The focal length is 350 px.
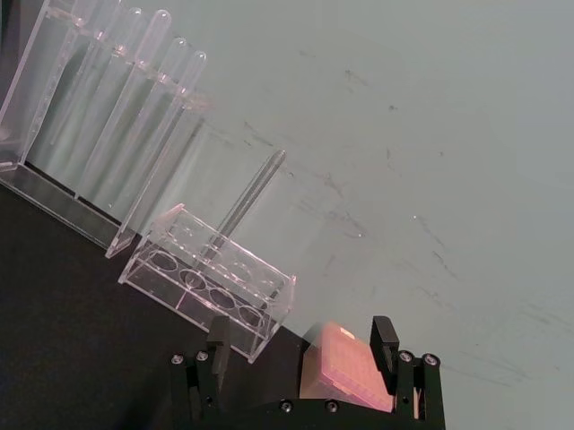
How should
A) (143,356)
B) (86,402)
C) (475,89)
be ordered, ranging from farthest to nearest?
(475,89), (143,356), (86,402)

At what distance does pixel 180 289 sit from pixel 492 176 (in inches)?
13.75

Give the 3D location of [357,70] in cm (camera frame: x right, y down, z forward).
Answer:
(7.3, -14.7, 35.5)

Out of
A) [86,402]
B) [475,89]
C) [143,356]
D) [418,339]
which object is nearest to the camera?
[86,402]

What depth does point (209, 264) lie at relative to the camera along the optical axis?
0.412 meters

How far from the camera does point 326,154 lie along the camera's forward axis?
0.381 meters

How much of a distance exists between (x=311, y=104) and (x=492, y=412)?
1.477 ft

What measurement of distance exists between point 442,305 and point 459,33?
293 millimetres

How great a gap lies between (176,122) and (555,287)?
46.3cm

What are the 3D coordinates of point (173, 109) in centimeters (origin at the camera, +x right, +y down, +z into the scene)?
(-12.2, -11.5, 38.4)

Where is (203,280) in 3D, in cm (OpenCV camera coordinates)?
(-9.3, 7.4, 40.0)

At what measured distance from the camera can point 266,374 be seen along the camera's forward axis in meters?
0.356

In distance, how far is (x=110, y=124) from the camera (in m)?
0.392

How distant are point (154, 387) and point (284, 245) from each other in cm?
20.1

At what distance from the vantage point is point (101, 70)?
371mm

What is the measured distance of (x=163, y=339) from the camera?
1.025ft

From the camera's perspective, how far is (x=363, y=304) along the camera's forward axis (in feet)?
1.392

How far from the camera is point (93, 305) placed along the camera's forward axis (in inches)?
11.70

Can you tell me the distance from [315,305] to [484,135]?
0.870ft

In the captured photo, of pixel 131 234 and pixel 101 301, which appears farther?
pixel 131 234

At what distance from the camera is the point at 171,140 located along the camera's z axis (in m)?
0.385

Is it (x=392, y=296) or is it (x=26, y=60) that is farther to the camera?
(x=392, y=296)
